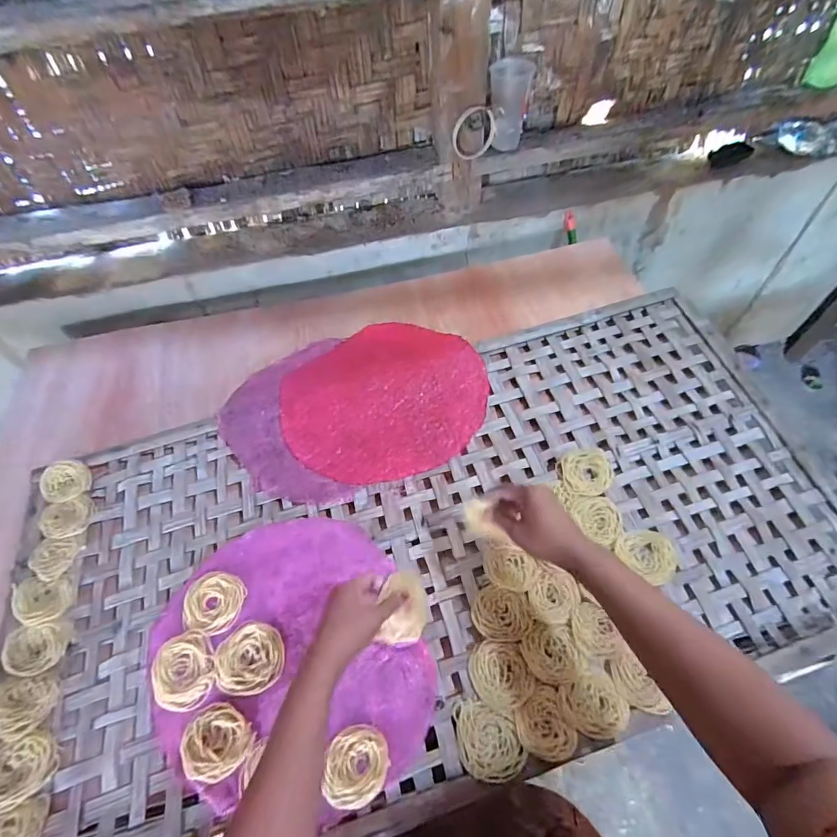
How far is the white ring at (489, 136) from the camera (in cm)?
87.7
